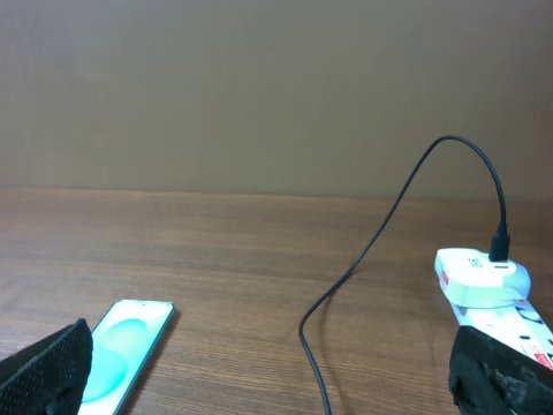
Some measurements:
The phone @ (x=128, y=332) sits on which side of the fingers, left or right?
left
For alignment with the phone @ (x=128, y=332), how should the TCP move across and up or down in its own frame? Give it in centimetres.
13.7 cm left, 18.4 cm down
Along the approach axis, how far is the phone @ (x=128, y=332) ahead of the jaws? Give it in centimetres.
19.9 cm
